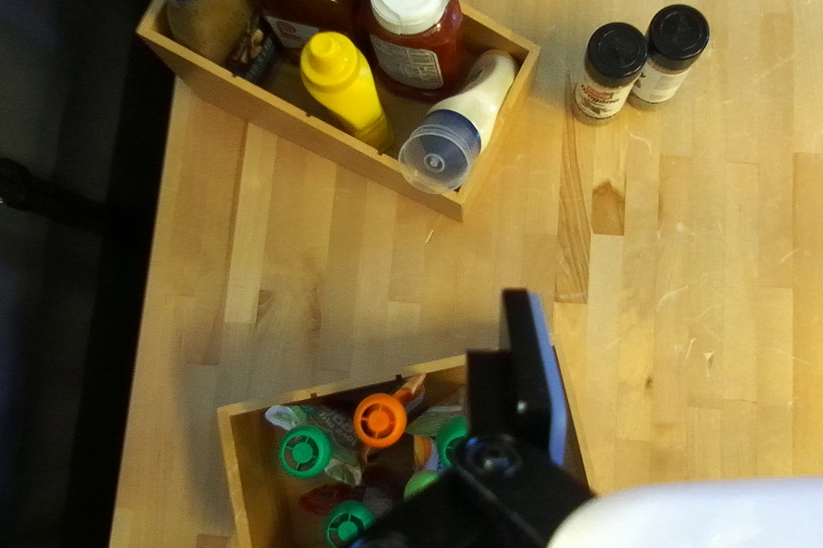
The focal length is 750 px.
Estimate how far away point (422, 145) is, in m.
0.551
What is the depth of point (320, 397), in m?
0.544
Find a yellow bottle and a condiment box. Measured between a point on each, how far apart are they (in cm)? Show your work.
Yellow bottle: at (338, 79), depth ≈ 52.3 cm
Condiment box: at (277, 106), depth ≈ 57.2 cm
Gap across the image ≈ 5.4 cm
Depth gap = 57.2 - 52.3 = 4.9 cm
Straight-line distance = √(gap across the image² + depth gap²) = √(5.4² + 4.9²) = 7.3 cm
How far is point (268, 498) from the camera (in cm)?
55.2
